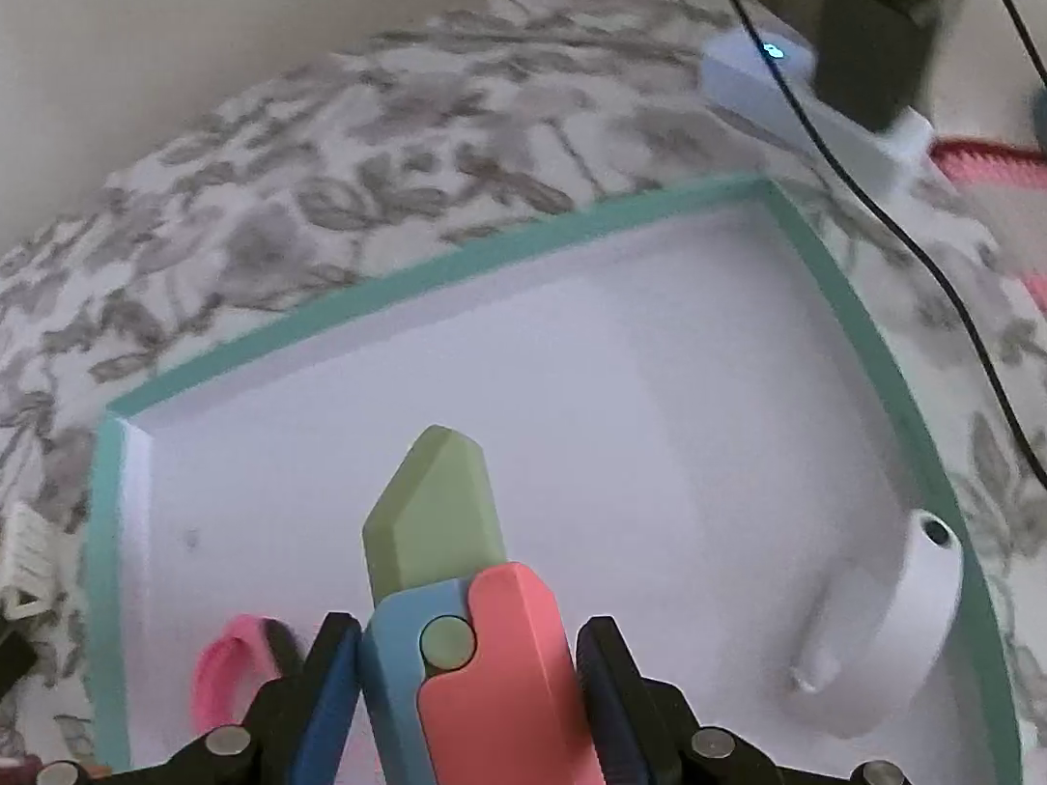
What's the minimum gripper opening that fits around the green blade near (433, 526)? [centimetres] 2.7 cm
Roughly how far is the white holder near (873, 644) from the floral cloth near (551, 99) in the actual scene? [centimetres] 28.3 cm
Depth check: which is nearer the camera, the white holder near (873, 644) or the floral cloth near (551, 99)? the white holder
